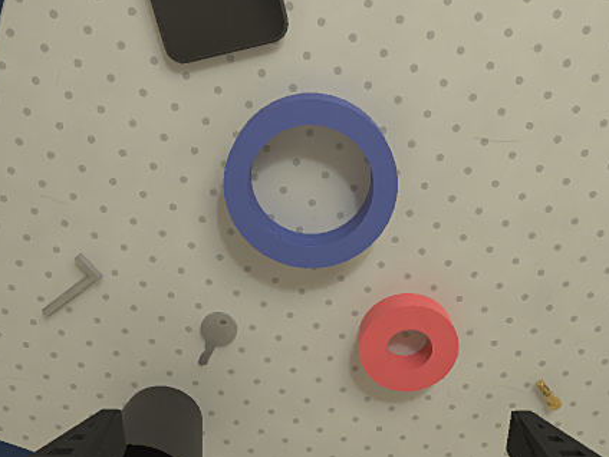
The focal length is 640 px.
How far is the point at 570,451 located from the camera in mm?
132

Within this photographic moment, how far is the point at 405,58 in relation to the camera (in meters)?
0.388

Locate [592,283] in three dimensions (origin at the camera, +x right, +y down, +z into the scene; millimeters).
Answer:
(197, 38, 435)

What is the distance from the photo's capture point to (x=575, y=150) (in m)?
0.404

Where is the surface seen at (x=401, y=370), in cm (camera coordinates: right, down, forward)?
(6.7, 9.9, 43.9)

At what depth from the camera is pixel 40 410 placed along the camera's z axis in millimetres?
477

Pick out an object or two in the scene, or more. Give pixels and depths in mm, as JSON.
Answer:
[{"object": "bolt", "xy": [549, 395], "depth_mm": 457}, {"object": "hex key", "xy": [76, 288], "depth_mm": 435}]

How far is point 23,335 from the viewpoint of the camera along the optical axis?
1.495 ft

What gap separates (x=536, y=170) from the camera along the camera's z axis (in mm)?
409

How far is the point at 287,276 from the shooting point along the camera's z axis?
437mm

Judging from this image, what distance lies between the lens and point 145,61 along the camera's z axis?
1.283ft
